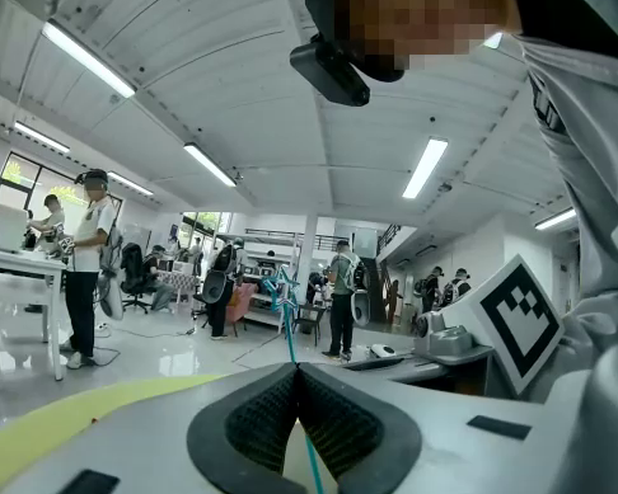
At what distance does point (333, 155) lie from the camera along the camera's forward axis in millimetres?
2874

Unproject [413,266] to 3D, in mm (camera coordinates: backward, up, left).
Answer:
(-6166, -589, -3595)

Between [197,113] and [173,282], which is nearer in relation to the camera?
[197,113]

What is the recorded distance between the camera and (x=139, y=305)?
2824mm

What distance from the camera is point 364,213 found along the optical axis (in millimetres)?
4318

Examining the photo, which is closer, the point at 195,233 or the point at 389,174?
the point at 389,174

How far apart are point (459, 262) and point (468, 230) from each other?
80.3 centimetres

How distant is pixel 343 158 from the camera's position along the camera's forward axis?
9.493 feet

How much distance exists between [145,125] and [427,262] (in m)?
7.343

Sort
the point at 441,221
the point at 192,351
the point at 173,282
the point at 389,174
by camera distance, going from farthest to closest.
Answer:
the point at 441,221 > the point at 173,282 > the point at 389,174 > the point at 192,351

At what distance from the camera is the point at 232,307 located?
9.119 ft

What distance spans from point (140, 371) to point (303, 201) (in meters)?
4.201

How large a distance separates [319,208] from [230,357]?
11.622ft

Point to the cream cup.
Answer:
(302, 464)

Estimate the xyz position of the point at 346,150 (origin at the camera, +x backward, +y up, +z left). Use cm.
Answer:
(-271.7, 143.0, -55.9)

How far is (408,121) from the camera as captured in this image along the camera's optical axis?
197.8 cm

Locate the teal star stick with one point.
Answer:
(290,337)

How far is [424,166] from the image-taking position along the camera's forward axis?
6.865 feet

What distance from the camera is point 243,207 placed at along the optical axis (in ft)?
15.712
